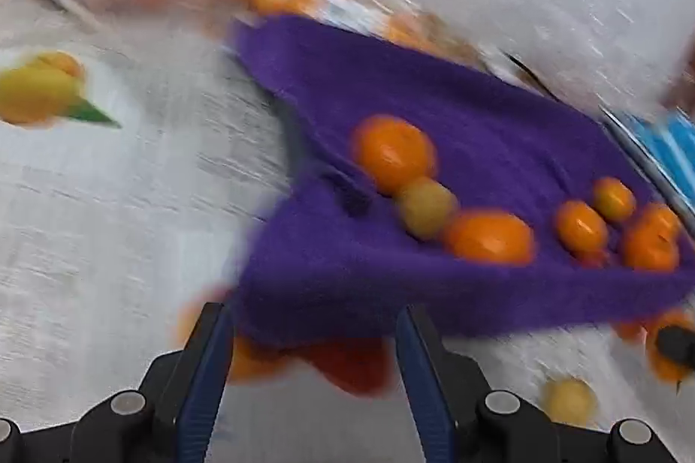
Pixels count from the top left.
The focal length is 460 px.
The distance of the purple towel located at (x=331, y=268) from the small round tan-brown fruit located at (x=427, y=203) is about 3.1 inches.
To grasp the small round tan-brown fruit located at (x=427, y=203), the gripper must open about 1.1 inches.
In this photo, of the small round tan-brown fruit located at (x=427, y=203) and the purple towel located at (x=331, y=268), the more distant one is the small round tan-brown fruit.
